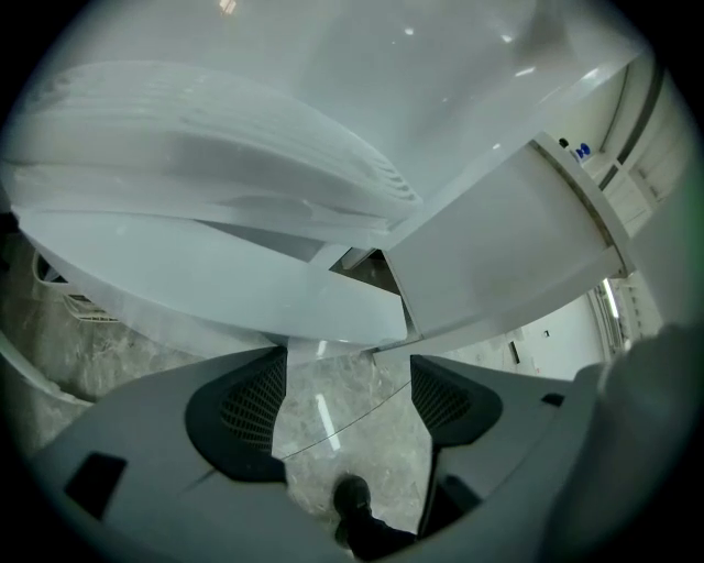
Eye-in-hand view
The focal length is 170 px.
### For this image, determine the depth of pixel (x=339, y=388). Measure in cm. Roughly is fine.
44 centimetres

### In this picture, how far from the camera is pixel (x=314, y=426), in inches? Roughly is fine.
14 inches

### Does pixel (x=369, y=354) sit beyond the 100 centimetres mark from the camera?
No

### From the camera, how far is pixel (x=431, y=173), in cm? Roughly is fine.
10 centimetres

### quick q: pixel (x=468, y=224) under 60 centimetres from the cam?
Yes

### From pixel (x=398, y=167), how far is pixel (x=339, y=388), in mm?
540 millimetres

